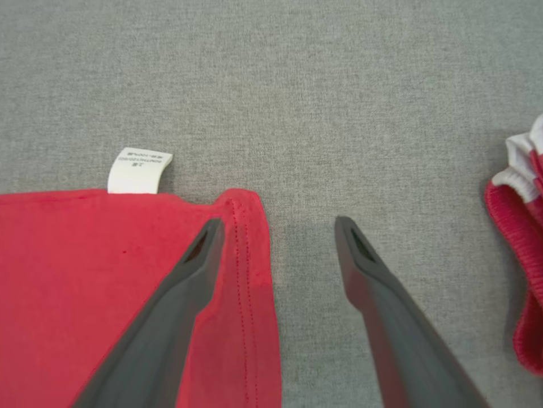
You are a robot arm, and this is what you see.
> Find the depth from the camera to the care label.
14.1 centimeters
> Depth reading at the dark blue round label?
not found
